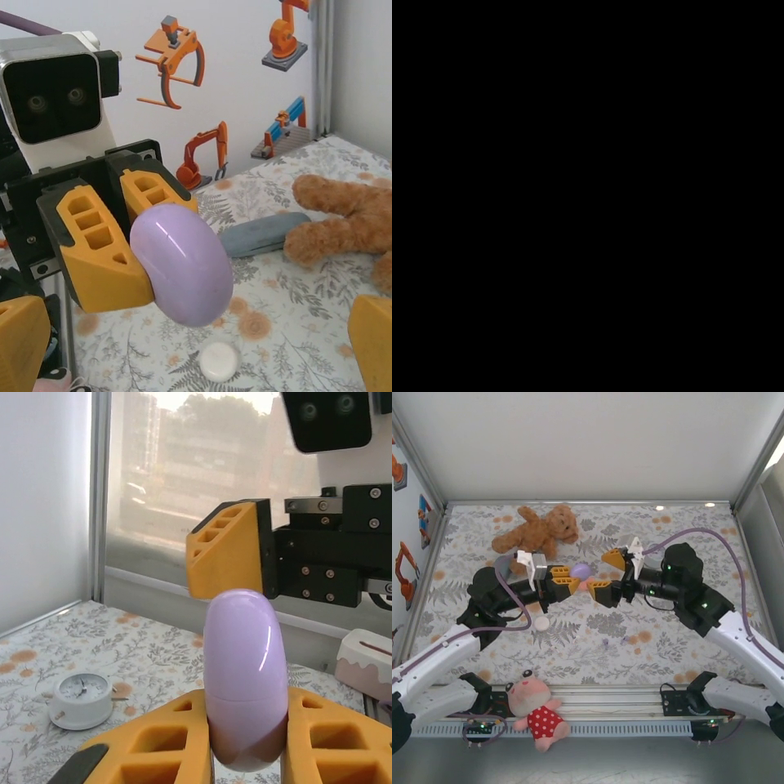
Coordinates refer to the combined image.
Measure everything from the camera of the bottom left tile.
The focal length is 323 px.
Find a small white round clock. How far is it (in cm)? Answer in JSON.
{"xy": [80, 700], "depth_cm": 45.3}
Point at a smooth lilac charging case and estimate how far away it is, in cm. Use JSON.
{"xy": [245, 678], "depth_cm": 7.1}
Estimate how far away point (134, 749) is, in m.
0.063
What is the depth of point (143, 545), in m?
0.890
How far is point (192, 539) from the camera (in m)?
0.165
